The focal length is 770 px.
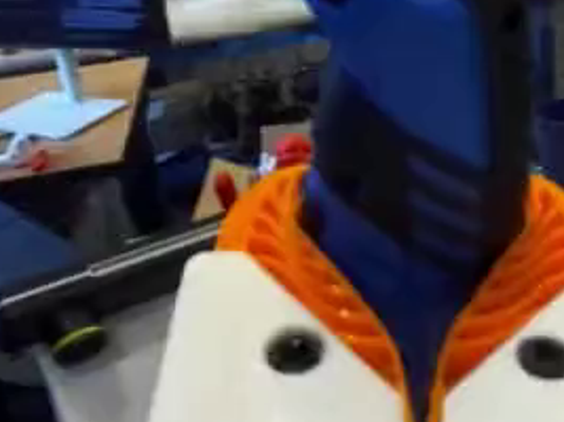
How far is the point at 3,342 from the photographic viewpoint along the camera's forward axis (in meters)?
0.296

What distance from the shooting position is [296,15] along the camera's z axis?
2.100m

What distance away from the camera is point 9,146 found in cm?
153.2

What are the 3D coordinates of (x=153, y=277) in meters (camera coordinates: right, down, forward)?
(-0.049, 0.026, 0.317)

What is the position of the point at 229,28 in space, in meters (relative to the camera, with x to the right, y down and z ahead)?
(-0.138, -0.487, 2.064)

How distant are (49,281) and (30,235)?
70.3 cm

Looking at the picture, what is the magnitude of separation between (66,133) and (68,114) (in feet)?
0.320

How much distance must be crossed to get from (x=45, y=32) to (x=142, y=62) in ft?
1.285

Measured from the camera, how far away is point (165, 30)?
1.452 m

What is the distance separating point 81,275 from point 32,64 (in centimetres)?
186.3

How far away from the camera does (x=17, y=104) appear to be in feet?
5.637

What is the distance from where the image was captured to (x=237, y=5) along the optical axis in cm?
219.2

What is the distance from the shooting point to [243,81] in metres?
2.639

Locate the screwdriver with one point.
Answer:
[419, 114]

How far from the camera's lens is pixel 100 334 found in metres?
0.302
